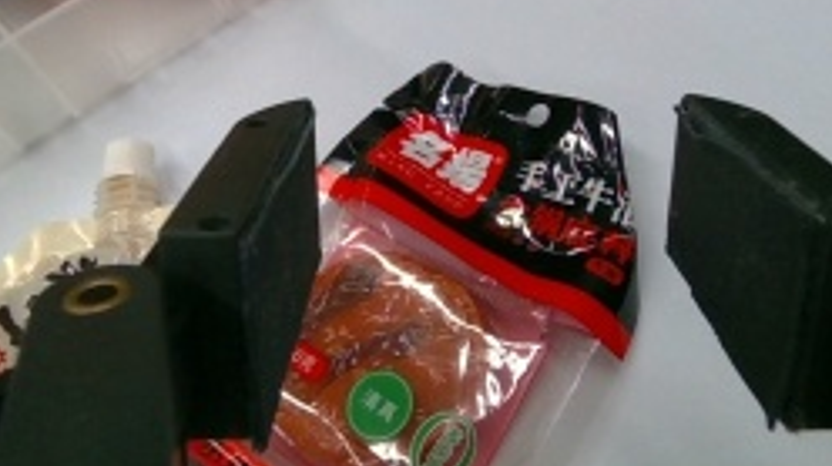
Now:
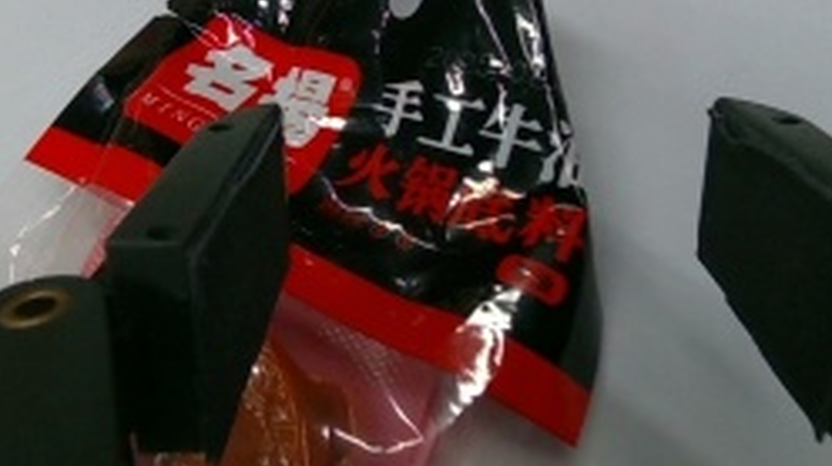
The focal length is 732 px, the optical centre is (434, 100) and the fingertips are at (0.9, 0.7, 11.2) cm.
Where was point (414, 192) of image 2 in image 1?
[538, 222]
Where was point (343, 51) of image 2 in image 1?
[497, 141]
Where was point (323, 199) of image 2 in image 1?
[488, 221]
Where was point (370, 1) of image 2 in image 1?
[514, 114]
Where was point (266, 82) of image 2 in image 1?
[448, 154]
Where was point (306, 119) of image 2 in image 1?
[473, 178]
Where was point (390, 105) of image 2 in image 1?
[525, 174]
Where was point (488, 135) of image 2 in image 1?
[583, 195]
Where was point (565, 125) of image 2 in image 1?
[626, 193]
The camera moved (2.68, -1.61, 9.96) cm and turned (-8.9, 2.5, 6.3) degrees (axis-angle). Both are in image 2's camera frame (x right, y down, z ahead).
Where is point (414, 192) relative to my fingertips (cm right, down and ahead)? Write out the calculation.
Match in image 1: (538, 222)
Lens distortion: small
Without the rotation = (538, 222) rotated by (8.9, -2.5, -6.3) degrees = (511, 97)
Disparity in x = 511 - 414 = 97 px
Pixels from centre = 511 - 434 = 77 px
Depth = (focal length * move right - pixels from centre * move ahead) / disparity = (732 * 2.68 - 77 * 9.96) / 97 = (1961.76 - 766.92) / 97 = 1194.84 / 97 = 12.3 cm
Right of the camera = (x - centre x) * depth / focal length = (414 - 434) * 12.3 / 732 = -0.3 cm
Down from the camera = (y - centre y) * depth / focal length = (192 - 100) * 12.3 / 732 = 1.5 cm
Offset = (right, down, depth) - fingertips = (-0.3, 1.5, 12.3) - (0.9, 0.7, 11.2) = (-1.2, 0.8, 1.1) cm
Would closing now pinch that exact spot? maybe
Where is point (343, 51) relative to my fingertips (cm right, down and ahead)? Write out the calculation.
Match in image 1: (497, 141)
Lens distortion: small
Without the rotation = (497, 141) rotated by (8.9, -2.5, -6.3) degrees = (463, 22)
Disparity in x = 463 - 343 = 120 px
Pixels from centre = 463 - 434 = 29 px
Depth = (focal length * move right - pixels from centre * move ahead) / disparity = (732 * 2.68 - 29 * 9.96) / 120 = (1961.76 - 288.84) / 120 = 1672.92 / 120 = 13.9 cm
Right of the camera = (x - centre x) * depth / focal length = (343 - 434) * 13.9 / 732 = -1.7 cm
Down from the camera = (y - centre y) * depth / focal length = (51 - 100) * 13.9 / 732 = -0.9 cm
Offset = (right, down, depth) - fingertips = (-1.7, -0.9, 13.9) - (0.9, 0.7, 11.2) = (-2.6, -1.6, 2.7) cm
Would closing now pinch that exact spot? no
